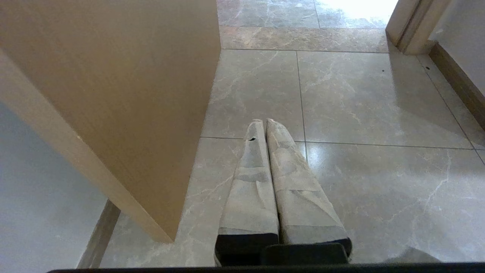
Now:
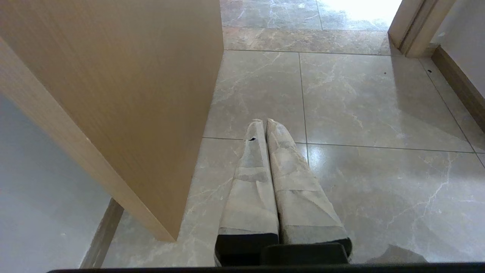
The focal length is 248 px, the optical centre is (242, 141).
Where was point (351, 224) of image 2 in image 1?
[350, 222]
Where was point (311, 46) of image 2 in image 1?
[309, 45]
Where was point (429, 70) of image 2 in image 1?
[427, 67]
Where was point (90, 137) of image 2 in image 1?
[82, 136]
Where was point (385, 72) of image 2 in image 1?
[383, 70]
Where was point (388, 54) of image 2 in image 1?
[386, 51]
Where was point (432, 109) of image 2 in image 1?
[431, 106]
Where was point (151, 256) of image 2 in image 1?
[149, 257]
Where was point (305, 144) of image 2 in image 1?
[304, 142]
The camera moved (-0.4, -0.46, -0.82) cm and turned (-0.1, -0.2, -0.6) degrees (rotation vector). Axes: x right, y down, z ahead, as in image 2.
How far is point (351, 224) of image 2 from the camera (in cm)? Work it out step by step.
Match in image 1: (350, 222)
Lens distortion: small
Without the rotation = (350, 222) rotated by (0.1, 0.2, 0.6) degrees = (350, 223)
Parallax in x = 350 - 351 = -1 px, too small to triangulate
Estimated depth ≈ 74.3 cm
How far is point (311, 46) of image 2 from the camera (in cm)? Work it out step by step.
Match in image 1: (309, 45)
Lens distortion: small
Without the rotation = (309, 45) rotated by (0.1, 0.2, 0.6) degrees = (311, 45)
Parallax in y = 45 - 46 = -1 px, too small to triangulate
Estimated depth ≈ 134.1 cm
